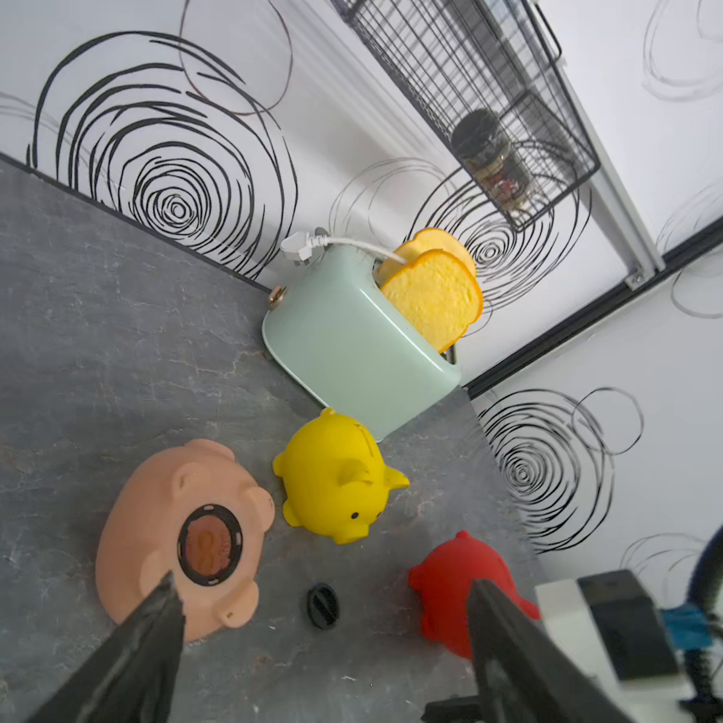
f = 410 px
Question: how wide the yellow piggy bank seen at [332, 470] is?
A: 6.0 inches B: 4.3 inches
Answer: B

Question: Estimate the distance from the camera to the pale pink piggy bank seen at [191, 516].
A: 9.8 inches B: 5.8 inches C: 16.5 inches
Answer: A

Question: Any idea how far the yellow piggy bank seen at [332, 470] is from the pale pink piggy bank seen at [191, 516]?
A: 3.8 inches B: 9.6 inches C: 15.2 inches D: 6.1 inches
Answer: D

